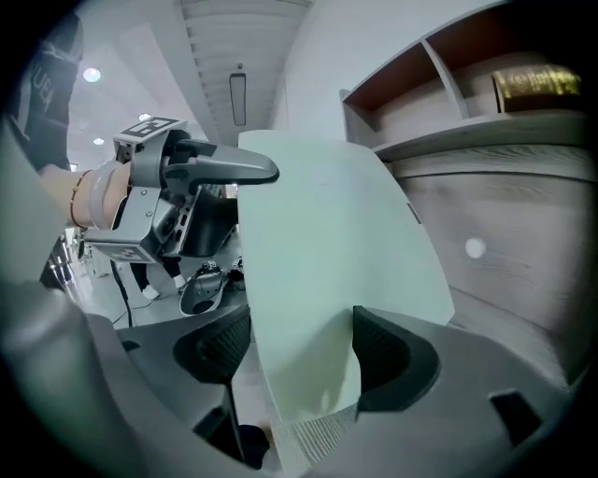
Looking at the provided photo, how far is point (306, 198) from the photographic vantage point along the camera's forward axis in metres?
0.117

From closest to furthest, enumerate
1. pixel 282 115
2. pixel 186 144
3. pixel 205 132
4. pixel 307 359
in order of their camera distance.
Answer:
1. pixel 307 359
2. pixel 186 144
3. pixel 282 115
4. pixel 205 132

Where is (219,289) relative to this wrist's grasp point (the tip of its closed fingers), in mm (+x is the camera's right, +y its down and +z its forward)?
(-617, 338, 857)

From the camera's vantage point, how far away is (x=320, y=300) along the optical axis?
9.2 cm

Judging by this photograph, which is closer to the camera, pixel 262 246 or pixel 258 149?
pixel 262 246

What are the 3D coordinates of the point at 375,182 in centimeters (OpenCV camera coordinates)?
(8.4, -6.4, 14.3)

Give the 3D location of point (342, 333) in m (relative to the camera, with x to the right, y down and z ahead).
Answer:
(0.029, 0.066, 0.085)

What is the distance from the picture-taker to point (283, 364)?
69 mm

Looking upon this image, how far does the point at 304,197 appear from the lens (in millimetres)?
117

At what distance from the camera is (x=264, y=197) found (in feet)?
0.388

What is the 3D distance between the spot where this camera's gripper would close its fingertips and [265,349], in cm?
4.1

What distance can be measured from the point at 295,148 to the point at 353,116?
407mm

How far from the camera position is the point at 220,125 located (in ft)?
7.055

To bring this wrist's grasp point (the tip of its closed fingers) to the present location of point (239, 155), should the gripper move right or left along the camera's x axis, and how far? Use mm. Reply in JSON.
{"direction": "left", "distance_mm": 48}

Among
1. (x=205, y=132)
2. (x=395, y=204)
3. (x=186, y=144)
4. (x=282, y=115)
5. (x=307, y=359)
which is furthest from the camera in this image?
(x=205, y=132)

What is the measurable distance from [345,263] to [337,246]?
0.046ft

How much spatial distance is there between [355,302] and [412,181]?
40.9 cm

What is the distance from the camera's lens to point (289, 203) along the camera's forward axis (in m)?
0.113

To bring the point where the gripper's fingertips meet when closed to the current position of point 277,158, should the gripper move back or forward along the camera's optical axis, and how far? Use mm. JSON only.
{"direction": "forward", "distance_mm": 21}

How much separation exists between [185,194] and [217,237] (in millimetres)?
58

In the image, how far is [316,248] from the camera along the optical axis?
0.340ft

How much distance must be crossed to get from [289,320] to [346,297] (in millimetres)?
44

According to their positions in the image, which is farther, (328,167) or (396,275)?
(328,167)

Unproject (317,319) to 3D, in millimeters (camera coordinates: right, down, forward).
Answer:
(11, 54, 86)

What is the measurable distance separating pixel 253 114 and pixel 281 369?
3.211 meters

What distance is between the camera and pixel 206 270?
114.1cm

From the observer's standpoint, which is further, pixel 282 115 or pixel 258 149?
pixel 282 115
